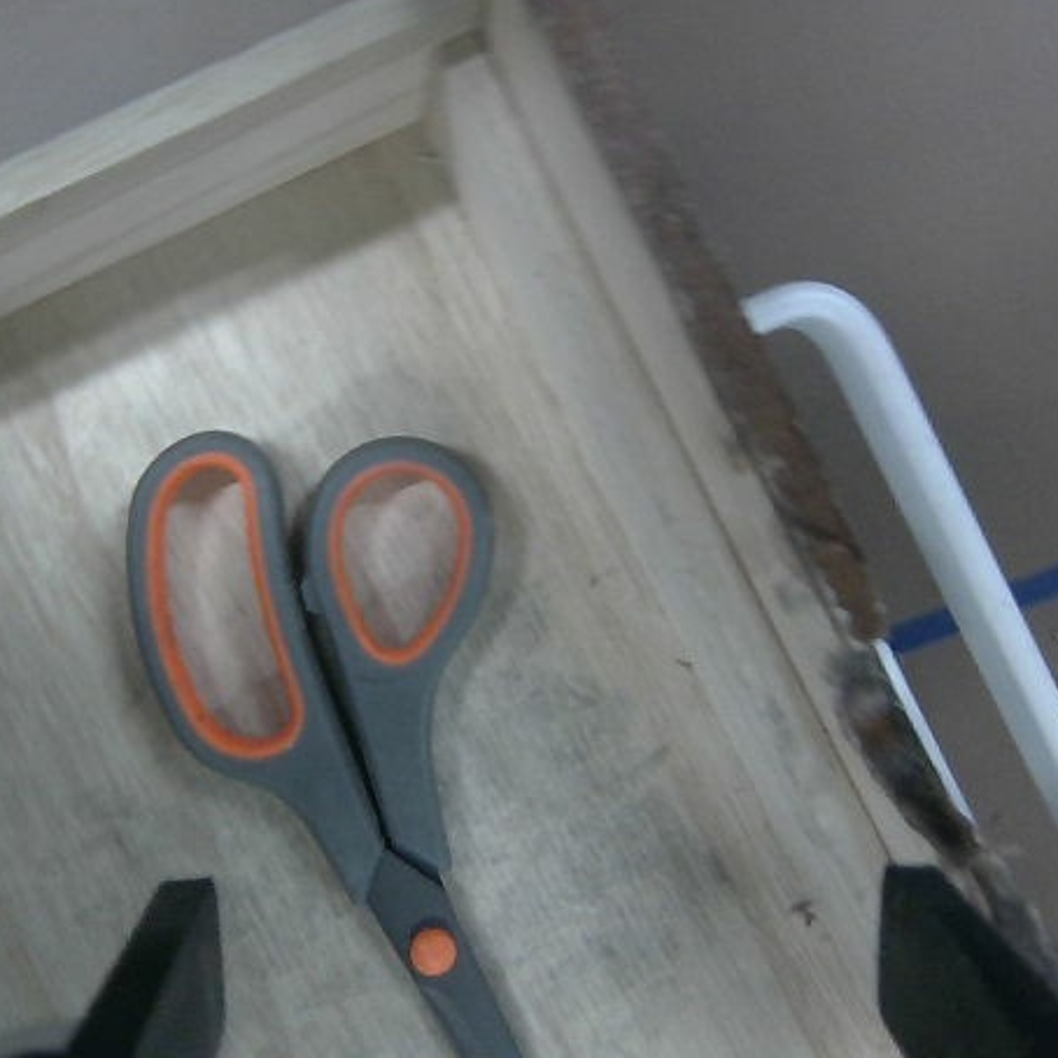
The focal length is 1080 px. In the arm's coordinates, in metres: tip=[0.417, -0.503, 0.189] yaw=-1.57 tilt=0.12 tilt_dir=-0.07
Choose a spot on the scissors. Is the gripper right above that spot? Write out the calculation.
Scissors: at (320, 639)
Going straight down, the gripper lands at: (516, 768)
Error right in the image ≈ -0.042 m
Error up in the image ≈ 0.030 m
Image right, in the arm's axes = (cos(yaw), sin(yaw)) = (cos(-1.57), sin(-1.57)) = (0.001, -1.000)
Image up, in the arm's axes = (-sin(yaw), cos(yaw)) = (1.000, 0.001)
Move = error right × image right + error up × image up = -0.042 × (0.001, -1.000) + 0.030 × (1.000, 0.001) = (0.030, 0.042) m
New position = tip + move = (0.417, -0.503) + (0.030, 0.042) = (0.447, -0.461) m
Distance to move = √(0.030² + 0.042²) = 0.052 m
Lined up (within 0.02 m)? 0.052 ≥ 0.02, so no
